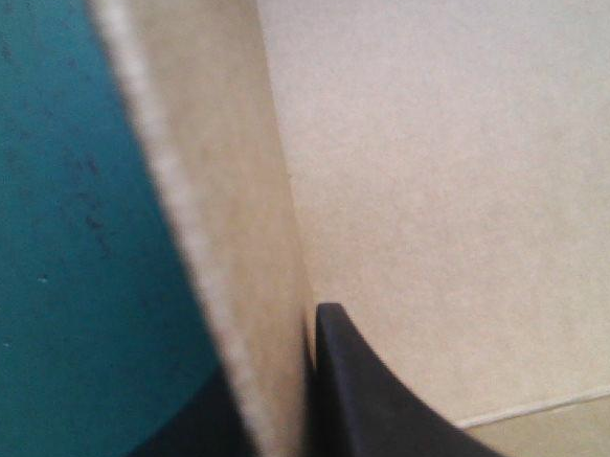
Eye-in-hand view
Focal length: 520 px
The picture puts point (506, 27) at a depth of 15.9 cm.
From the lens, point (414, 400) is about 8.0 cm away.
The camera is separated from point (1, 347) by 18.1 cm.
The distance between the lens and point (430, 37) is 15.9 cm.
Along the depth axis, point (345, 81) lies beyond point (419, 435) by 9.2 cm.
